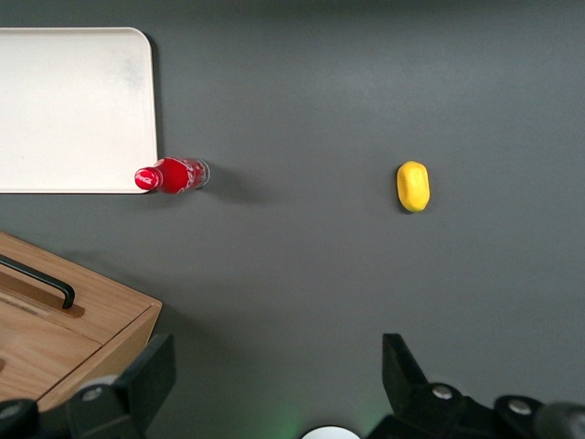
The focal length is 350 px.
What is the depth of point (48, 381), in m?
0.39
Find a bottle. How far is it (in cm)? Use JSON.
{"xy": [173, 176], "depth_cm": 44.1}
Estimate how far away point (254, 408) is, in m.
0.66
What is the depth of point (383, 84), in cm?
57.8
